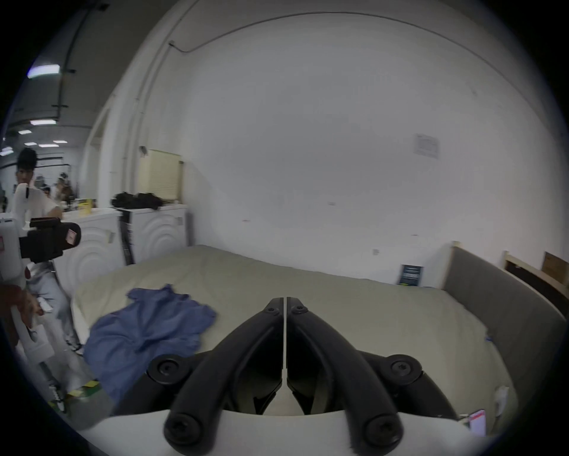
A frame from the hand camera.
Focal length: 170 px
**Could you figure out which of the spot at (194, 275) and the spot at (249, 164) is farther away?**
the spot at (249, 164)

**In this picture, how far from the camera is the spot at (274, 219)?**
about 123.7 centimeters

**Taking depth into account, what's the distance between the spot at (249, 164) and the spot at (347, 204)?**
about 80.2 centimeters

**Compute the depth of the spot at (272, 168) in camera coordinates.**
about 118.9 centimeters

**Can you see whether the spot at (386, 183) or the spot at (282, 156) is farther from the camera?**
the spot at (282, 156)

